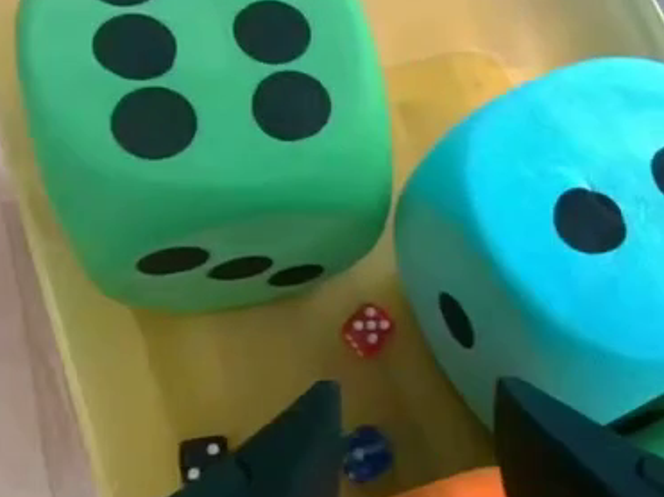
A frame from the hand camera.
1. Along the tool's pointing axis, how far past the tip is the yellow tray seen at (122, 424) in mm? No need to be exact. Say it as you would aloud.
Sixty-one millimetres.
2. What direction, left or right, puts the gripper in line with the yellow tray seen at (122, 424)?
Left.
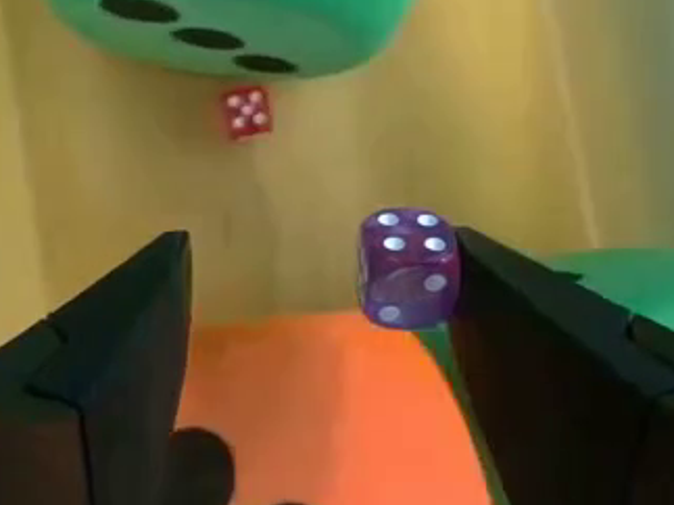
3. Along the tool's pointing axis, how far past the tip is the small red die seen at (247, 111) in mm? No need to be exact. Say it as you would aloud.
Ninety-three millimetres.
4. What direction, left or right, puts the gripper in line with the small red die seen at (247, 111)?
Left.
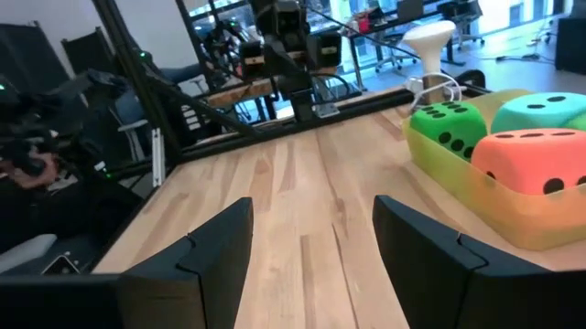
5. Along the tool's pointing axis, how far past the tip is the orange die seen at (530, 169) in mm? No need to be exact. Say it as you would aloud.
One hundred forty-one millimetres.
6. What direction, left or right, puts the gripper in line with the orange die seen at (530, 169)?
Right.
